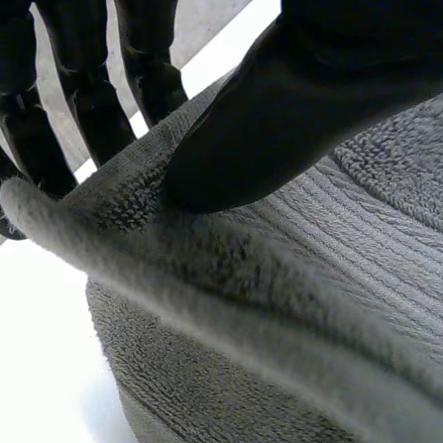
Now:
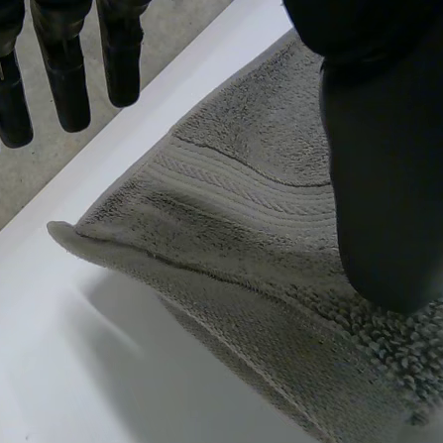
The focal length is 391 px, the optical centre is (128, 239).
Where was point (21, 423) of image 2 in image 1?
out of view
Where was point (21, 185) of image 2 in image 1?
out of view
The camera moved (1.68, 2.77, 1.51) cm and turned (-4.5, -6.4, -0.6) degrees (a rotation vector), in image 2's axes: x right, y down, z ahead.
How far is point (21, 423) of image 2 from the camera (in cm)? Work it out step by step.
Match in image 1: out of view, so can't triangulate
Estimated depth ≈ 21.3 cm
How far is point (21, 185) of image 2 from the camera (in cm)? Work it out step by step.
Match in image 1: out of view, so can't triangulate
Estimated depth ≈ 61.6 cm
